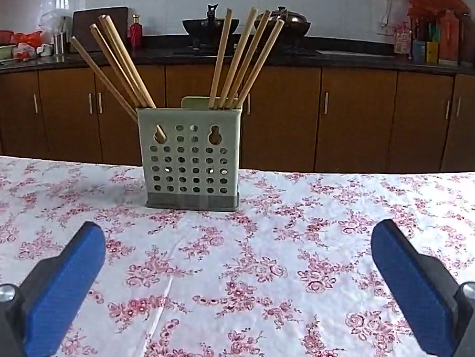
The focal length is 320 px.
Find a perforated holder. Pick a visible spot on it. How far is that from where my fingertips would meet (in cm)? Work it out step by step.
Where the fingertips would meet: pixel (241, 224), depth ≈ 12.9 cm
Perforated holder: pixel (189, 144), depth ≈ 39.5 cm
Forward = object depth - fingertip depth = 39.5 - 12.9 = 26.6 cm
Right of the fingertips ≈ -6.3 cm
Down from the fingertips ≈ -2.5 cm
Distance = √(forward² + right² + down²) = √(26.6² + (-6.3)² + (-2.5)²) = 27.4 cm
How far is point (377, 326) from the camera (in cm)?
22.7
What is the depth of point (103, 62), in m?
1.487
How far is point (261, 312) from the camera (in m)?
0.254
